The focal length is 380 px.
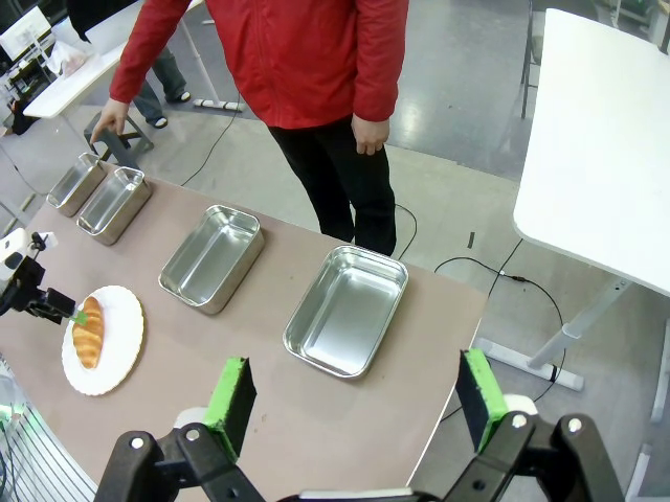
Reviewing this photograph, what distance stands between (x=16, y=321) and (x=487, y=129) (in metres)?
2.303

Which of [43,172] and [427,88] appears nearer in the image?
[427,88]

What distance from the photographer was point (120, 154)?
2.290 metres

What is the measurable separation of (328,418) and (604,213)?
616 mm

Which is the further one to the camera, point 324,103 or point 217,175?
point 217,175

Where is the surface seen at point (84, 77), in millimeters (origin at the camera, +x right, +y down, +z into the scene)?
(-1220, -877, 1397)

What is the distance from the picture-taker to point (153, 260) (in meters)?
0.702

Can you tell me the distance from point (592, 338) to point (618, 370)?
0.184m

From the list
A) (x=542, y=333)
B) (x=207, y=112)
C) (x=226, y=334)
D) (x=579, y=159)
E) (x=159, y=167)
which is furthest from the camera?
(x=207, y=112)

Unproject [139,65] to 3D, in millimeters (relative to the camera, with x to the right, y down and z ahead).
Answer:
(-447, -441, 703)

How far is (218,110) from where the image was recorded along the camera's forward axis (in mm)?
2565

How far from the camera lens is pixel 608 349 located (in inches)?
48.07

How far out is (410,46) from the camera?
2.579m

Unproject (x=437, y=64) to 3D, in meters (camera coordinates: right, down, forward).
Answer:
(0.727, -1.396, 2.407)

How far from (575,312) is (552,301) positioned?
114 mm

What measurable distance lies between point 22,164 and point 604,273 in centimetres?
477.3

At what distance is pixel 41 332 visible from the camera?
66.5cm

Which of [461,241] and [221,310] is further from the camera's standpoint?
[461,241]

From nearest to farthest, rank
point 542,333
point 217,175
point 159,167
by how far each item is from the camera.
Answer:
point 542,333
point 217,175
point 159,167

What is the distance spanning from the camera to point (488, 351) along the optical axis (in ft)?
4.263

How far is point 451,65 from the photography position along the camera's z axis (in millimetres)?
2374

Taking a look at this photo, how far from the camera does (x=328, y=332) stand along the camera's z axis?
1.856ft

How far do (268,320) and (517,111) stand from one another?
214.4 cm
